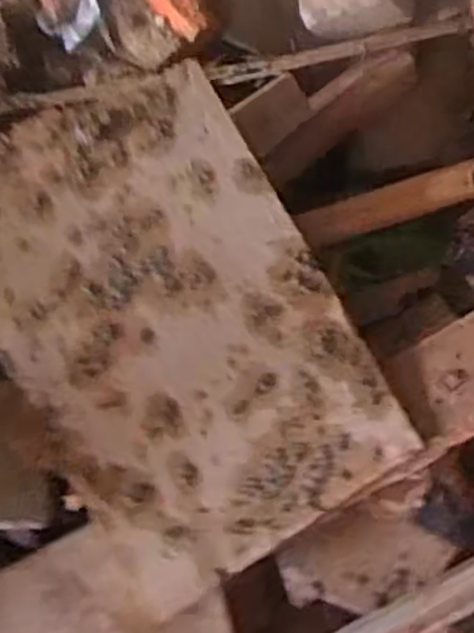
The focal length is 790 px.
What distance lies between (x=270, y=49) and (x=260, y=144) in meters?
0.146

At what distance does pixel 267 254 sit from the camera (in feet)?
2.652

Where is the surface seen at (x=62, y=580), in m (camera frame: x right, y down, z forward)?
(-0.178, 0.265, 0.878)

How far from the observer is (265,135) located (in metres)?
0.914

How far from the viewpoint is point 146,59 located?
0.930 metres

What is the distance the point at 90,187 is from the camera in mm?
793

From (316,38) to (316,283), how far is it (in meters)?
0.351

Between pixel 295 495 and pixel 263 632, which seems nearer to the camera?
pixel 295 495

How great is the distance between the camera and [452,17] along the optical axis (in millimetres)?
943

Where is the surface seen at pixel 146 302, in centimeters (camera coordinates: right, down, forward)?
(-9.0, -1.6, 80.8)

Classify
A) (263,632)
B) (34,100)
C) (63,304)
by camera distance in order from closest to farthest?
(63,304) < (34,100) < (263,632)

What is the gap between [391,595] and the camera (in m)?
0.909

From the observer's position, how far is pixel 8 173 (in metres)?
0.786

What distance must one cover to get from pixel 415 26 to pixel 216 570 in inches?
26.42

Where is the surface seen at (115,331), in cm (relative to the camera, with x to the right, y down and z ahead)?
(-12.0, 1.3, 80.9)

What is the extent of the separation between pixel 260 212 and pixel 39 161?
226 millimetres

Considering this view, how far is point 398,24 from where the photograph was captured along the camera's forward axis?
3.078 feet

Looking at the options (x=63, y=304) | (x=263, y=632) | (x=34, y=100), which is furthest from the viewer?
(x=263, y=632)

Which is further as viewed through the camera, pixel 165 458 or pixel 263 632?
pixel 263 632

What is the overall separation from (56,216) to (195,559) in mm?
370

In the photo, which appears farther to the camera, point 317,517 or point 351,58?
point 351,58

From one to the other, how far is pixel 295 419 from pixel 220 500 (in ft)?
0.358

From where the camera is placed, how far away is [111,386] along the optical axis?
2.662ft
